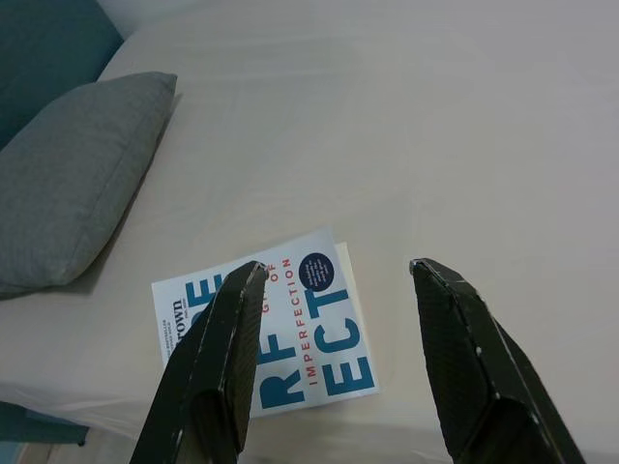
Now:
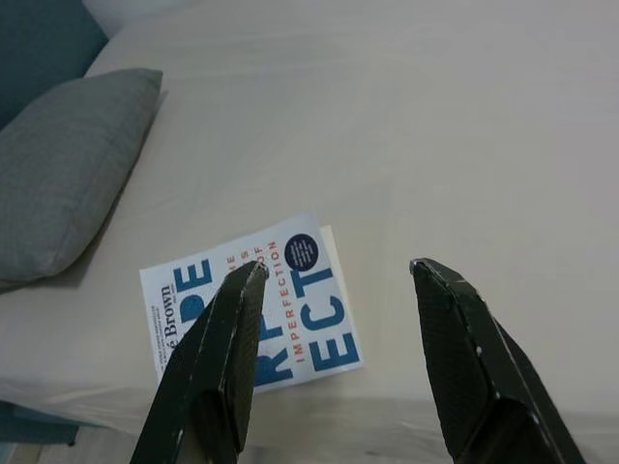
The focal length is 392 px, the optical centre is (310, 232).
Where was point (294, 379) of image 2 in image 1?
[306, 402]
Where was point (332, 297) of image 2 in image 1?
[347, 319]
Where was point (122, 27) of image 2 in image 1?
[137, 28]
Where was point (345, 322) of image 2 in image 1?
[360, 346]
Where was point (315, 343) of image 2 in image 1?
[329, 366]
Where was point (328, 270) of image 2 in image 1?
[343, 291]
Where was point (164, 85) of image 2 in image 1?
[179, 88]
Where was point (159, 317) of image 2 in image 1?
[170, 332]
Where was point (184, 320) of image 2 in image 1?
hidden
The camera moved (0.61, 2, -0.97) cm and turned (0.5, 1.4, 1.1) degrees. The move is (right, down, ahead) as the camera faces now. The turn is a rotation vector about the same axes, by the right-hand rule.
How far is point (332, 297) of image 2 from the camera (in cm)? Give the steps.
Match in image 1: (347, 319)
Lens distortion: small
Without the rotation = (347, 319) rotated by (-0.5, -1.4, -1.1) degrees = (339, 322)
Disparity in y = 322 - 297 = 25 px
Pixels from centre = 322 - 232 = 90 px
Depth = (focal length * move down - pixels from centre * move ahead) / disparity = (392 * 2 - 90 * (-0.97)) / 25 = (784 - (-87.3)) / 25 = 871.3 / 25 = 34.9 cm
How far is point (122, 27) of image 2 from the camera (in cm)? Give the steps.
Match in image 1: (137, 28)
Lens distortion: small
Without the rotation = (137, 28) rotated by (-0.5, -1.4, -1.1) degrees = (122, 34)
Disparity in y = 34 - 27 = 7 px, too small to triangulate
Depth by eye: about 91.7 cm
